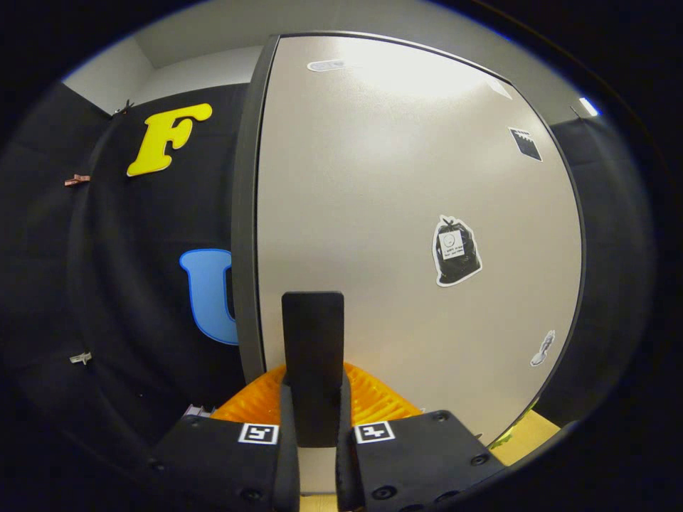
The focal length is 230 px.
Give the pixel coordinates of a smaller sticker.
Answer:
(543, 348)

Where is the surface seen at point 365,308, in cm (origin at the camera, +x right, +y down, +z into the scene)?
(1.5, 3.7, 14.1)

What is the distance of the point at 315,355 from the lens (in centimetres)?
9.6

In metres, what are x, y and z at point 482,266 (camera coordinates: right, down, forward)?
(0.110, 0.008, 0.157)

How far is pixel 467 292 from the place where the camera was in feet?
0.51

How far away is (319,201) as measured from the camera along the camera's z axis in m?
0.14

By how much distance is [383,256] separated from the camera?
0.14 m

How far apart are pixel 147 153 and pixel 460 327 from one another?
1002 mm

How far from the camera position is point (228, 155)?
624 mm

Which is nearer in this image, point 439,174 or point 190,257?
point 439,174

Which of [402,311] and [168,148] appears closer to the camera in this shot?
[402,311]

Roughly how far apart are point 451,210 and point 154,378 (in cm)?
92.5

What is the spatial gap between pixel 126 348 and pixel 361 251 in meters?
0.86

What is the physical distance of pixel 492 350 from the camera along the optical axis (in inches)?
6.39

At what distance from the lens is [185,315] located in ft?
1.82

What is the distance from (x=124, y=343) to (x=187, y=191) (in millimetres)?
629

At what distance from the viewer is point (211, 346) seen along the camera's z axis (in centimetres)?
56.7

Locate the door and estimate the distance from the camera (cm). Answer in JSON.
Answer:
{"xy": [411, 213], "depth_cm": 14.8}

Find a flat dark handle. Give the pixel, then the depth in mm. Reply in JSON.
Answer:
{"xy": [312, 355], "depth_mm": 95}
